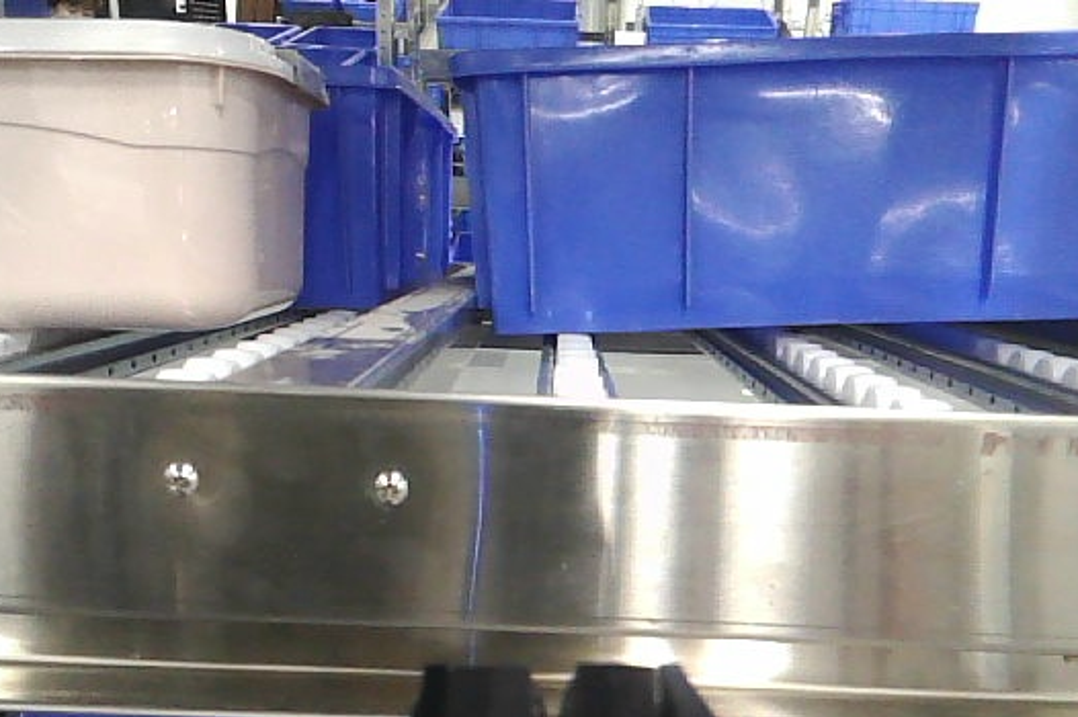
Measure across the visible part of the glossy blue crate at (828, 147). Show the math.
Physical size ≈ 16.3 cm
Endpoints: (825, 40), (833, 323)
Apparent size = √((833 - 825)² + (323 - 40)²) = 283 px
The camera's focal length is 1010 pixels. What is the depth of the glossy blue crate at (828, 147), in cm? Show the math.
Distance from the camera = focal length · physical size / apparent size = 1010 · 16.3 / 283 = 58.2 cm
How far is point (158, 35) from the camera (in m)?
0.463
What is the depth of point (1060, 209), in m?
0.610
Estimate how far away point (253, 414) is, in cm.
26.4
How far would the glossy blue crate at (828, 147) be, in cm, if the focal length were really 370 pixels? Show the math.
Distance from the camera = focal length · physical size / apparent size = 370 · 16.3 / 283 = 21.3 cm
